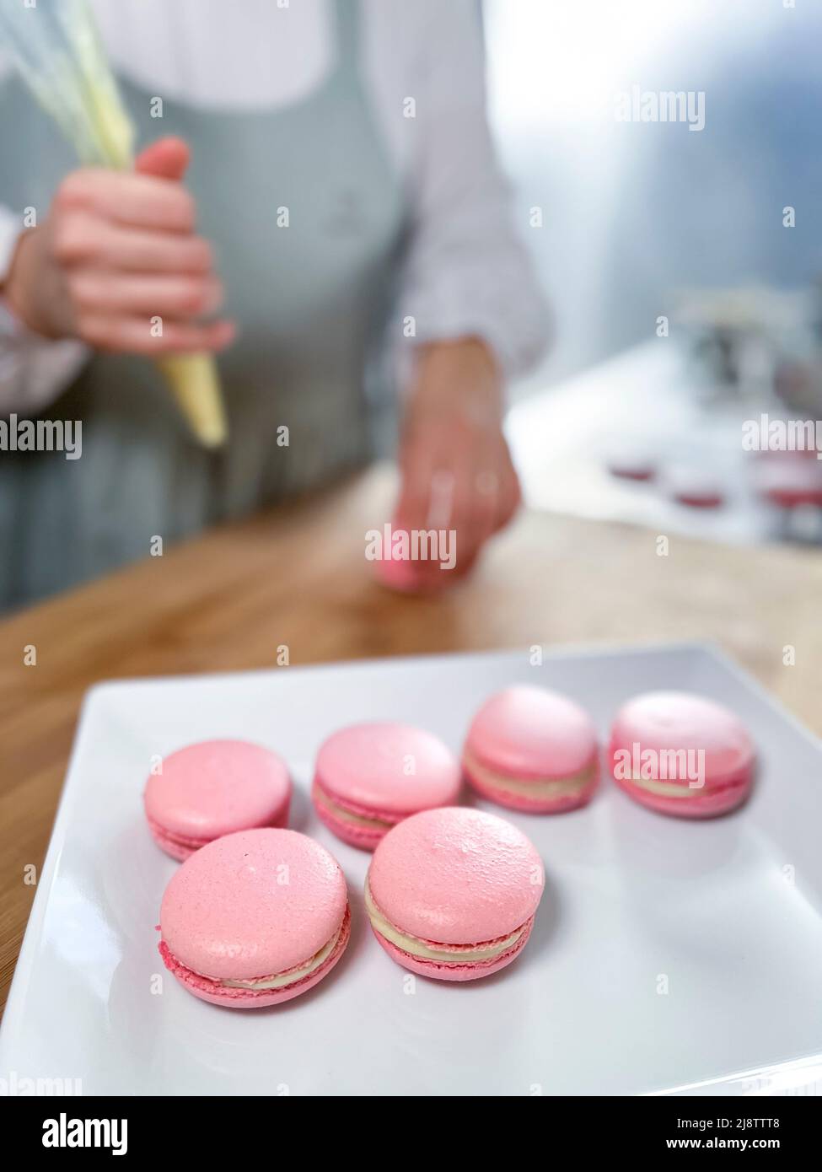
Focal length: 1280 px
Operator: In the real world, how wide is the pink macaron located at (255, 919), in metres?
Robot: 0.045 metres.
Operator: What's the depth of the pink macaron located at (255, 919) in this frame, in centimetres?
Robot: 29.0 centimetres.
